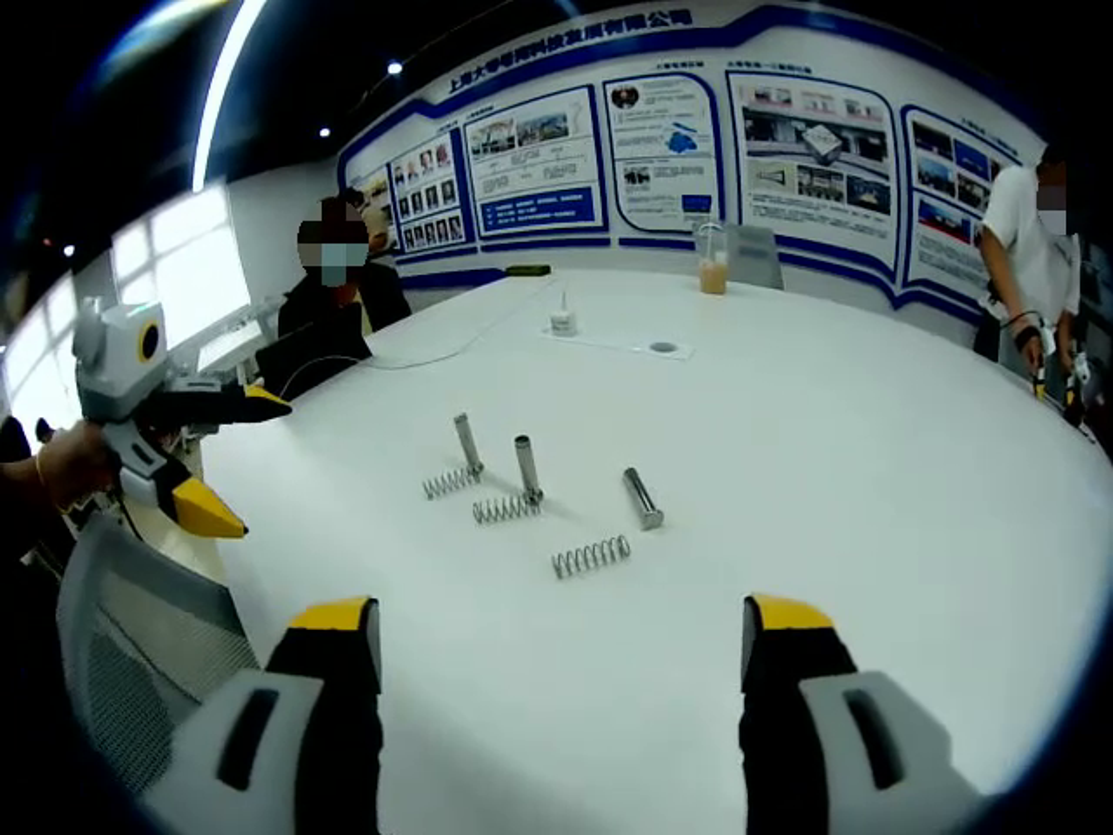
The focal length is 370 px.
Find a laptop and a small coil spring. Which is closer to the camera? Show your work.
Laptop: at (310, 355), depth ≈ 55.6 cm
Small coil spring: at (505, 508), depth ≈ 28.0 cm
Compare the depths: 28.0 < 55.6
Closer to the camera: small coil spring
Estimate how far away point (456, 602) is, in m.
0.215
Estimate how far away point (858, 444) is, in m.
0.293
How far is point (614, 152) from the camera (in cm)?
177.8
